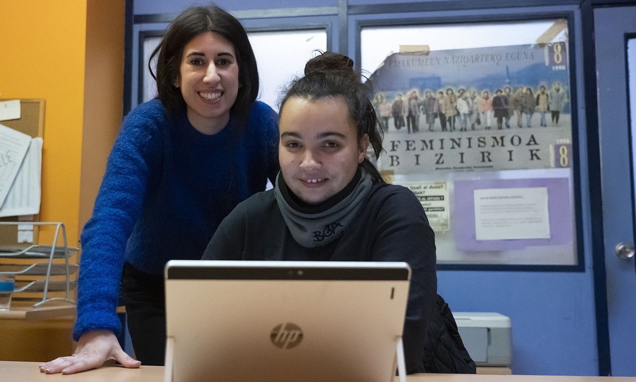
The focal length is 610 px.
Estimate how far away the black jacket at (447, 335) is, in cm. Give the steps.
Edge pixels: (438, 294), (438, 373)
Real span: about 14.3 cm
Apparent span = 373 - 294 = 79 px
Distance from the camera = focal length * real span / apparent span = 610 * 14.3 / 79 = 110.4 cm
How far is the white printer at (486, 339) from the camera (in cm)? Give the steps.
Edge pixels: (458, 332), (511, 332)
Real span: about 19.9 cm
Apparent span = 511 - 458 = 53 px
Distance from the camera = focal length * real span / apparent span = 610 * 19.9 / 53 = 229.0 cm
